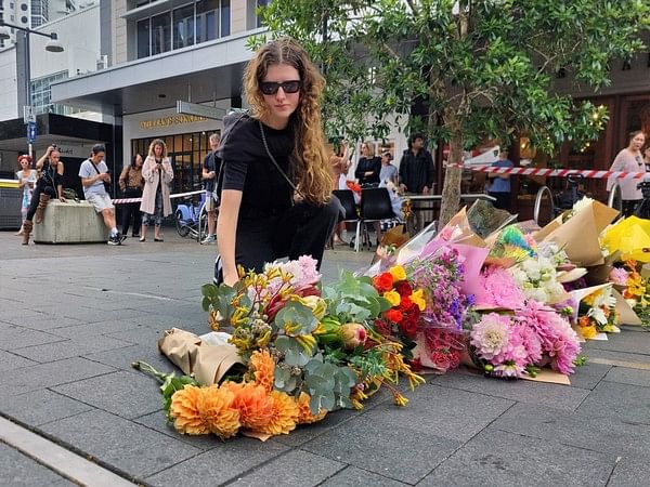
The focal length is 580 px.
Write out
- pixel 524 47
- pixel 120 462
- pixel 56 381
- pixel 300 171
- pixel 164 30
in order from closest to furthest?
pixel 120 462, pixel 56 381, pixel 300 171, pixel 524 47, pixel 164 30

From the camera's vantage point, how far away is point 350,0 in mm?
6809

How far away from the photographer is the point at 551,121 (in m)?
6.38

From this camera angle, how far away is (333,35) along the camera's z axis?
292 inches

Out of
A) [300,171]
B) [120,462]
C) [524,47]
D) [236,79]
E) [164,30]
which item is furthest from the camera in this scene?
[164,30]

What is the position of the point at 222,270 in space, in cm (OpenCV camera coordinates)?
(-50, 13, 281)

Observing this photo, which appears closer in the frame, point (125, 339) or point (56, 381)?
point (56, 381)

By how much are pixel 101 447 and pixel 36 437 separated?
27 centimetres

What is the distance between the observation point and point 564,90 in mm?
11195

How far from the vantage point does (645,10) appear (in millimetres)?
6234

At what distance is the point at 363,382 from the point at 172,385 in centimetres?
75

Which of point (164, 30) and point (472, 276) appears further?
point (164, 30)

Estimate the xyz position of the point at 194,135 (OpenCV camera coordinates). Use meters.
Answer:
(-4.49, -3.71, 19.84)

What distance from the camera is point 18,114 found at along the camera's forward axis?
1270 inches

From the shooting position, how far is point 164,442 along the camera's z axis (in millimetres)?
1950

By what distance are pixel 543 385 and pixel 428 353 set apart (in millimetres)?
546

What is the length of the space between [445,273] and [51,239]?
30.7ft

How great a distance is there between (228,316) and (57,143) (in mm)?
25508

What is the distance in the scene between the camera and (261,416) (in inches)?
77.8

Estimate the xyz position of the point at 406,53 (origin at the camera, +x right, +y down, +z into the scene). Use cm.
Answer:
(102, -238, 721)

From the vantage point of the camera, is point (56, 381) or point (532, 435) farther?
point (56, 381)

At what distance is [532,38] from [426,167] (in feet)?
13.8

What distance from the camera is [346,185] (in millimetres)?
9977
